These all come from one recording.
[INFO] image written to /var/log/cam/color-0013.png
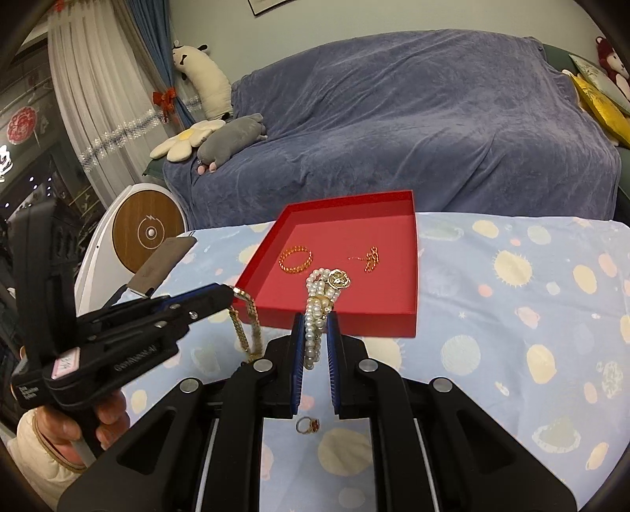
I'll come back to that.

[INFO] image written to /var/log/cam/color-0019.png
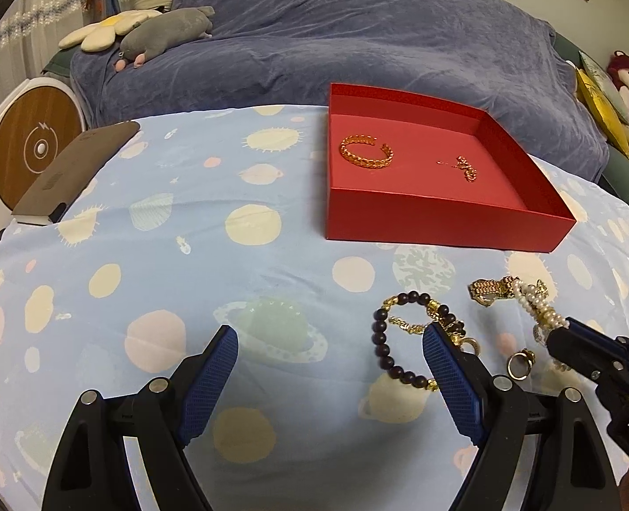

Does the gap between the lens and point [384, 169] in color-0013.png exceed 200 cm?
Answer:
No
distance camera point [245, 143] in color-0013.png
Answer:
Point [245, 143] in color-0013.png sits 118.9 cm from the camera.
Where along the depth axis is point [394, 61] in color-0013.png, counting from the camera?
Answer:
The z-distance from the camera to point [394, 61] in color-0013.png is 85.7 cm.
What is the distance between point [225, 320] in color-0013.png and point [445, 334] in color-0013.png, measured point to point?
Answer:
In the real scene, point [225, 320] in color-0013.png and point [445, 334] in color-0013.png are separated by 30.8 cm, point to point.
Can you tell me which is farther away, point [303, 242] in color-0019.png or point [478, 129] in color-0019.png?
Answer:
Seen from the camera, of point [303, 242] in color-0019.png and point [478, 129] in color-0019.png the further one is point [478, 129] in color-0019.png.
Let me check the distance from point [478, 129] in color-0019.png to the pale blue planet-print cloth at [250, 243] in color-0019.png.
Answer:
distance from point [478, 129] in color-0019.png to the pale blue planet-print cloth at [250, 243] in color-0019.png is roughly 37.8 cm
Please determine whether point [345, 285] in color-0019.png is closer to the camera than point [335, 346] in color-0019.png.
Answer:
No
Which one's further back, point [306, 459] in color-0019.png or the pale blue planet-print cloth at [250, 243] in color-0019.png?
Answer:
Comparing the pale blue planet-print cloth at [250, 243] in color-0019.png and point [306, 459] in color-0019.png, the more distant object is the pale blue planet-print cloth at [250, 243] in color-0019.png.
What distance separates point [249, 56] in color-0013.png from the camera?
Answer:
The range from the camera to point [249, 56] in color-0013.png is 126.1 cm.
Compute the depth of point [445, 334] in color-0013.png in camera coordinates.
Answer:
The distance between the lens and point [445, 334] in color-0013.png is 23.1 cm.
